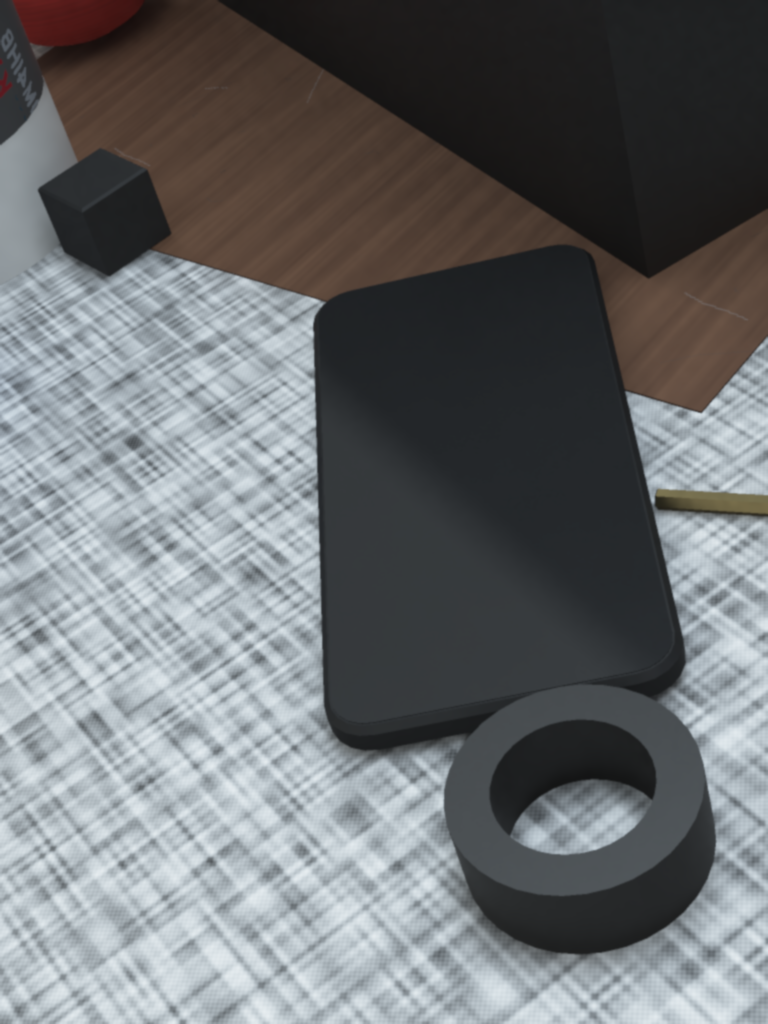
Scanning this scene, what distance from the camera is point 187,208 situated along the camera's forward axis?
0.566 metres

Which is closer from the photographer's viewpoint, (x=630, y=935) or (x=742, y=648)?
(x=630, y=935)

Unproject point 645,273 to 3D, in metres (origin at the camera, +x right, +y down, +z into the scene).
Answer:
(0.070, -0.064, 0.483)

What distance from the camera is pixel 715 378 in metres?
0.448

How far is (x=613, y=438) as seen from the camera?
16.84 inches

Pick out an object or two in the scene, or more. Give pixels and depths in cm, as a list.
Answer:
- phone (480, 501): 42.3 cm

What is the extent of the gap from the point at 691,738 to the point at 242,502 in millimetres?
153

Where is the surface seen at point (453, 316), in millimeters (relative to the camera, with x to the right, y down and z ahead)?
(18, -52, 478)

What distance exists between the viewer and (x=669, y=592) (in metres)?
0.389

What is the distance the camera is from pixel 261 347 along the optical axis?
1.652ft

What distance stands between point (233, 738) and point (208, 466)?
0.313 feet

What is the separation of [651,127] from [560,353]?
0.062m

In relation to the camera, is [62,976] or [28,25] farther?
[28,25]

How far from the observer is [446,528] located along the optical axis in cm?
41.9

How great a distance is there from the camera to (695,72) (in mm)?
456

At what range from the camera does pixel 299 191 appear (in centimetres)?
55.7

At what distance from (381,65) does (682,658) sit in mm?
261

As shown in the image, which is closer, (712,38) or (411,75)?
(712,38)
